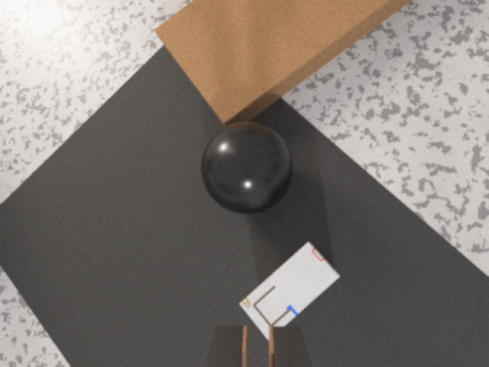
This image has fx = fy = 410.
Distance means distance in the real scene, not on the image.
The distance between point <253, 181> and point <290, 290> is 2.5 in.
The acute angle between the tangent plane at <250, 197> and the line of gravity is 37 degrees.
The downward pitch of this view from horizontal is 73 degrees.
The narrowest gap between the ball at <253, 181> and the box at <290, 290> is 1.3 in.
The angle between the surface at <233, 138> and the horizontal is 24 degrees.
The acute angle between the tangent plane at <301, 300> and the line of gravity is 90 degrees.
